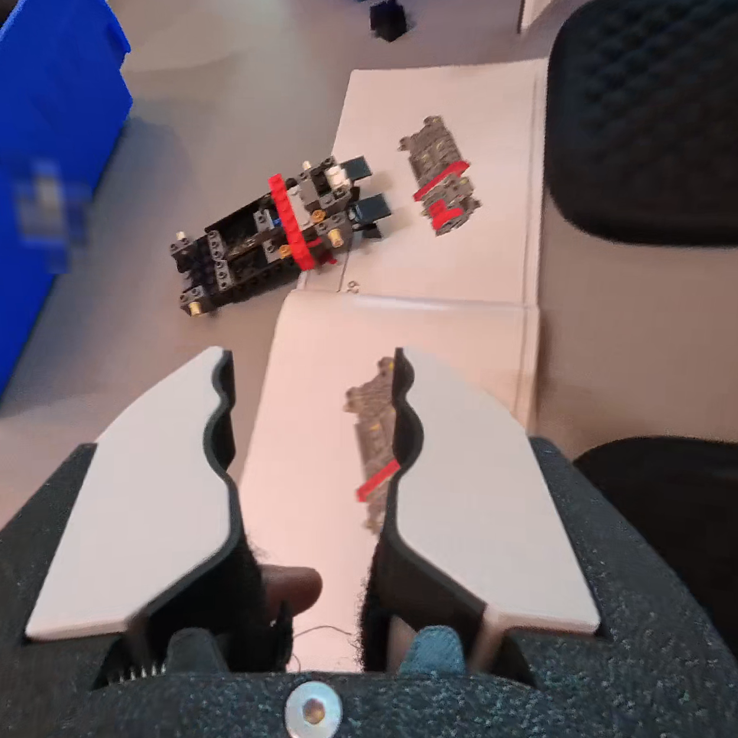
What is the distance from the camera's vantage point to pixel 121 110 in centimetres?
33.9

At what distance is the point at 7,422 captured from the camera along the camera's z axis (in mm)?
252

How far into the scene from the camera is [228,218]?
282mm

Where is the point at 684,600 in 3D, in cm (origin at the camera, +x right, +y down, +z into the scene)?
(4.1, 3.1, 6.9)

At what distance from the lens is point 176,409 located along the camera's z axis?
96mm

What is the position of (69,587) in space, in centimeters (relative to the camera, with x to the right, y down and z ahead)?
(-4.3, 3.1, 6.1)

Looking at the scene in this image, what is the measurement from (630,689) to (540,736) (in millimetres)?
15

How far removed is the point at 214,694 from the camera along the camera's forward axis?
1.91 inches

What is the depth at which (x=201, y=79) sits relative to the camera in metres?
0.367

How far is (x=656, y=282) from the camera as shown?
25.1 centimetres

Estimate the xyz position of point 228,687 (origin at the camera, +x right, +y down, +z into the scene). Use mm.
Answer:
(-16, 35, 49)

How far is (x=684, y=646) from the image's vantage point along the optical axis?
2.49 inches

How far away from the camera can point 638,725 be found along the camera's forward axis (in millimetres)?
55
